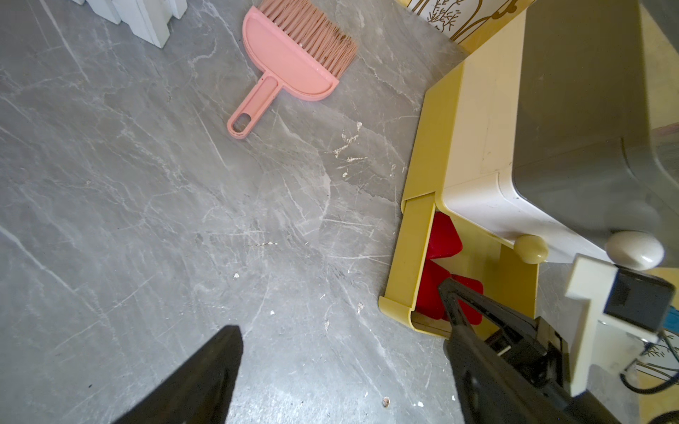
Operator: What horizontal-and-vertical displacement aligns the gripper with the pink brush located at (293, 62) (cm)? Leave out the unit. Count left and up as positive.
Robot: [5.7, 10.3]
Operator: Guess how far the pink brush located at (293, 62) is from the lens. [cm] Leave out the unit.
Robot: 28.0
